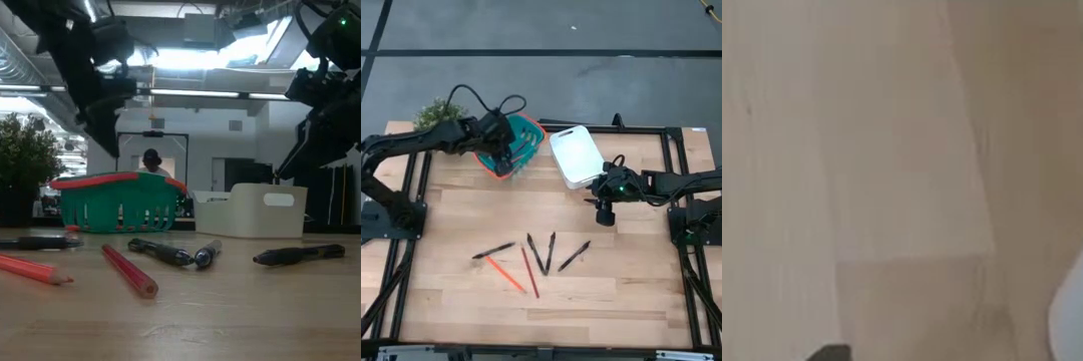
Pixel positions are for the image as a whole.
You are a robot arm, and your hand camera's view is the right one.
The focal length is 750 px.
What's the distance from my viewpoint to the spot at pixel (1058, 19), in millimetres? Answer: 271 mm
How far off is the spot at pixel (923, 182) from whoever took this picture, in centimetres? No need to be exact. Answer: 22 cm
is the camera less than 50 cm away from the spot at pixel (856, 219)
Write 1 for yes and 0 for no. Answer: 1
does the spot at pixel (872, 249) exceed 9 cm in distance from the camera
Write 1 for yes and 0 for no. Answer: 1
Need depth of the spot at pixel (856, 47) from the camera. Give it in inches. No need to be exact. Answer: 10 in
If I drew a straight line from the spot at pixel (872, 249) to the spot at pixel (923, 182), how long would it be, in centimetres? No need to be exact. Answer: 3 cm
